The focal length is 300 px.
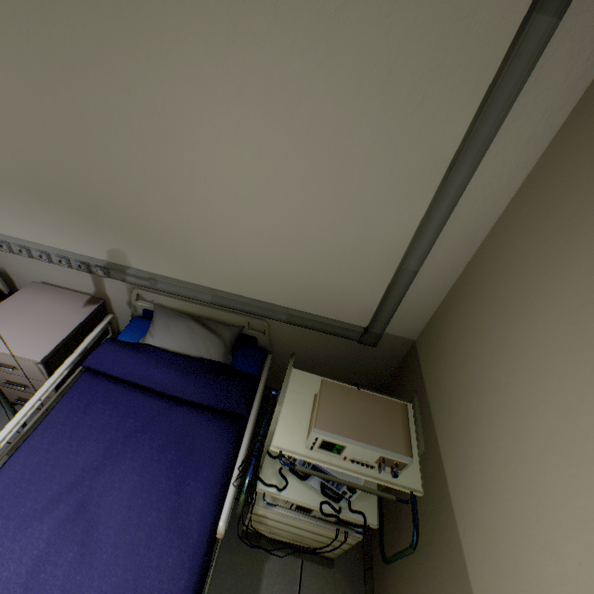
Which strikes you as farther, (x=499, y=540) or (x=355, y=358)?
(x=355, y=358)

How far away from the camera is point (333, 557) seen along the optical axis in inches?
67.0

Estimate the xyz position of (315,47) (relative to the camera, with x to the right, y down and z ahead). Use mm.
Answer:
(68, -941, 1122)

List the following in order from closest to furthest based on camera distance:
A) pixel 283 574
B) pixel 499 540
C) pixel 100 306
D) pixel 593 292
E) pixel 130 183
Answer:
pixel 593 292, pixel 499 540, pixel 130 183, pixel 283 574, pixel 100 306

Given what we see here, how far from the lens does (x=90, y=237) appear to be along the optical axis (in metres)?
1.81

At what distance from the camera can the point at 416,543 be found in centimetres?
107

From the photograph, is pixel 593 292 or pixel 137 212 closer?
pixel 593 292

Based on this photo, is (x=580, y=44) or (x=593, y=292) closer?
(x=593, y=292)

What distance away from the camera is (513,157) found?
49.0 inches

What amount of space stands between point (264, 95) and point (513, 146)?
1052 mm

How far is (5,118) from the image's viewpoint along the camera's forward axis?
4.76 ft

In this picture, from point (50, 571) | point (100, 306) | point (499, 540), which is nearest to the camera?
point (499, 540)

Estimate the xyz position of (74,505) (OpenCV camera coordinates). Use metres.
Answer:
(-0.94, 0.88, 1.25)

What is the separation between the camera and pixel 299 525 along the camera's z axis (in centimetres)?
149

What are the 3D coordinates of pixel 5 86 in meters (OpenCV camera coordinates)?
(-1.34, -0.96, 1.36)

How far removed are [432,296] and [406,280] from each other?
224 mm

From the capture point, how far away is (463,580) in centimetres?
106

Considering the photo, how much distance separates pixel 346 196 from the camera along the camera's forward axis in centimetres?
144

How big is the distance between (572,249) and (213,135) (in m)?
1.46

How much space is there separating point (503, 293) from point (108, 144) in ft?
6.38

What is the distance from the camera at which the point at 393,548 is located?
156cm

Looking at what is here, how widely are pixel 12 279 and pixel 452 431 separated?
297 cm

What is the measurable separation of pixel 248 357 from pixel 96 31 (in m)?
1.75
